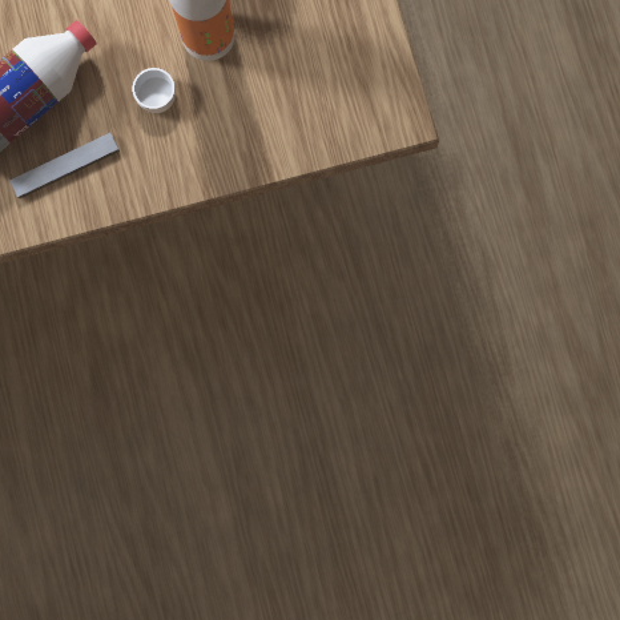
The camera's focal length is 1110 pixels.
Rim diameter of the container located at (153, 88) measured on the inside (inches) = 1.5
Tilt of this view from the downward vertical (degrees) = 8
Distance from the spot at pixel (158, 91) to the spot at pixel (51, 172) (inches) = 5.4
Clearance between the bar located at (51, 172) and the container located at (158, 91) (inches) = 1.6
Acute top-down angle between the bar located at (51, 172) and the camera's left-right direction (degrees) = 26
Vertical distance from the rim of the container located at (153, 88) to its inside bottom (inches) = 0.7
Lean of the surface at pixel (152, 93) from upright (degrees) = 90
